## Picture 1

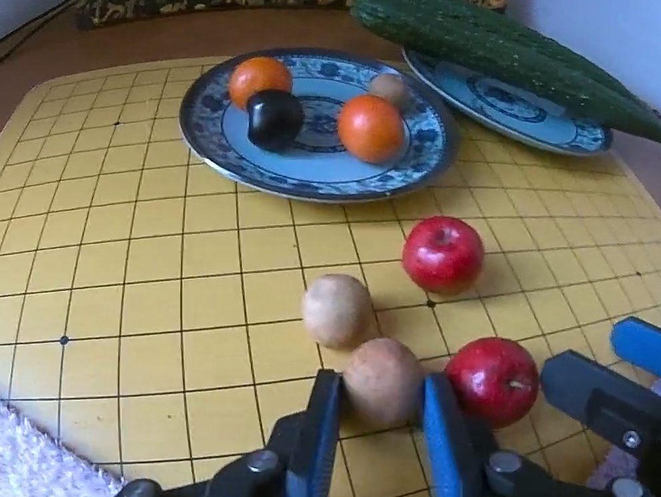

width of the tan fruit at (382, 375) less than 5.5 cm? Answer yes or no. yes
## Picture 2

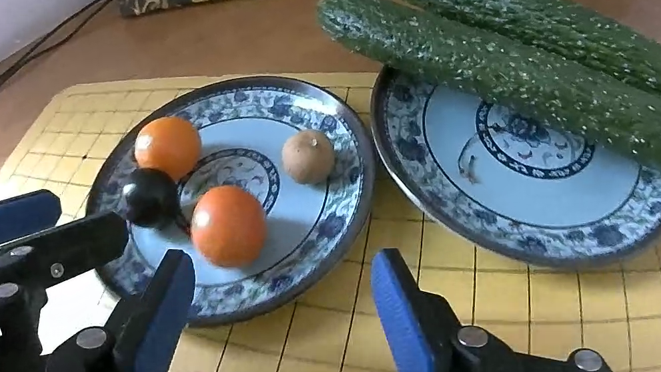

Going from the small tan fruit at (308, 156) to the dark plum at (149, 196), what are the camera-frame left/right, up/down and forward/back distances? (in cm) left by 7.1 cm / down by 1.8 cm / back by 0.0 cm
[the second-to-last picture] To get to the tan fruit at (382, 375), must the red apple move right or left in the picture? left
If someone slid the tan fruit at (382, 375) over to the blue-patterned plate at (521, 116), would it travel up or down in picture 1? up
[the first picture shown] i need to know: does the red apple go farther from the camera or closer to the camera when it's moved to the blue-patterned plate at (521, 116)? farther
